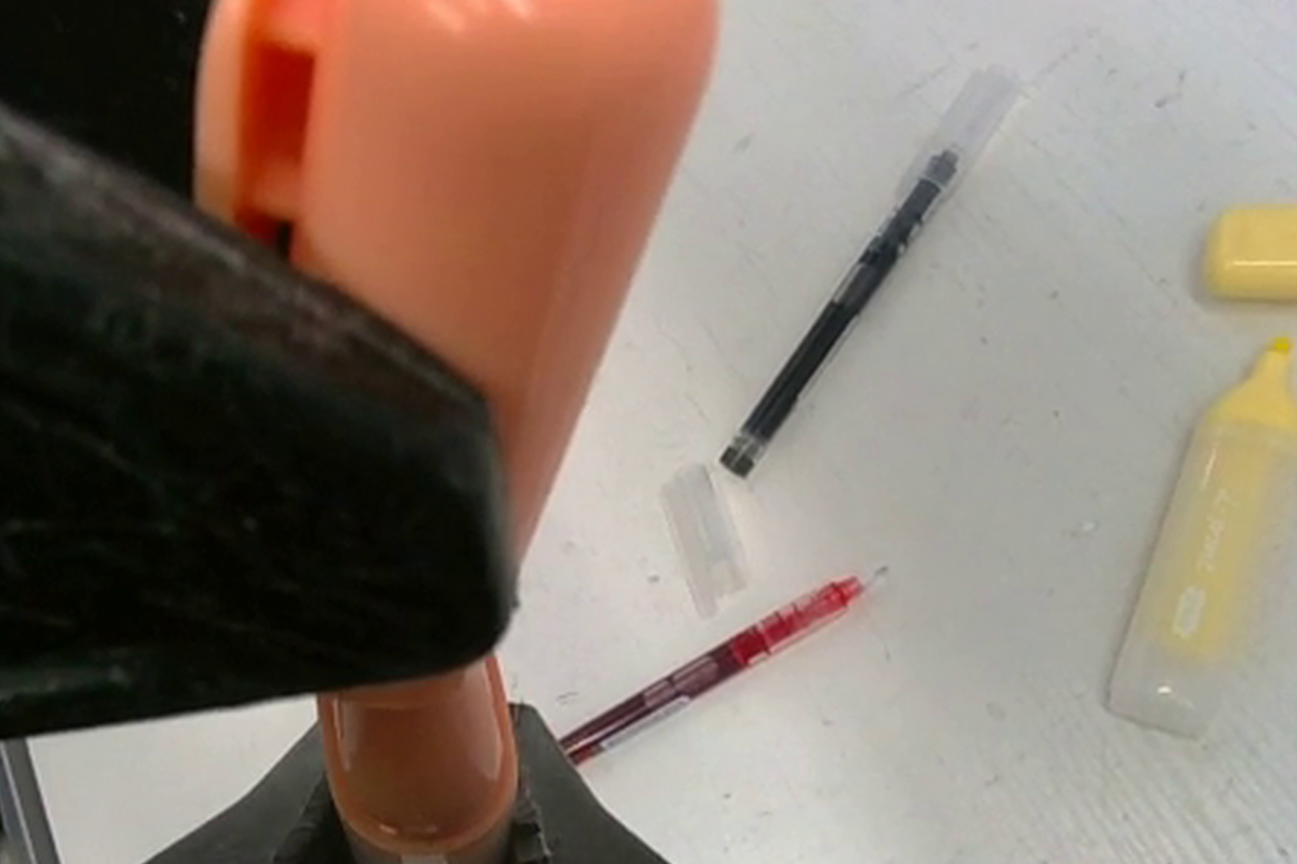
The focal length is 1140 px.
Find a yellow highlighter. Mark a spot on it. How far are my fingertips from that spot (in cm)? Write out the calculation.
Where the fingertips would meet: pixel (438, 731), depth ≈ 14.9 cm
Yellow highlighter: pixel (1225, 513), depth ≈ 27.8 cm
Ahead = object depth - fingertip depth = 27.8 - 14.9 = 12.9 cm
Right of the fingertips ≈ 18.8 cm
Down from the fingertips ≈ -3.9 cm
Straight-line distance = √(ahead² + right² + down²) = √(12.9² + 18.8² + (-3.9)²) = 23.1 cm
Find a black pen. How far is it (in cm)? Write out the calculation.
Location: (987, 100)
Edge pixels: (736, 474), (1005, 70)
Size in the image = √((1005 - 736)² + (474 - 70)²) = 485 px
Actual size ≈ 14.8 cm
Depth = focal length · actual size / size in the image = 1140 · 14.8 / 485 = 34.8 cm
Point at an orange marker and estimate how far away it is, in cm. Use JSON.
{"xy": [449, 100], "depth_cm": 3.7}
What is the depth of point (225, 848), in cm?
9.6
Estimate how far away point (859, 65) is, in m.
0.36
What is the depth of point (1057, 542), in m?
0.30
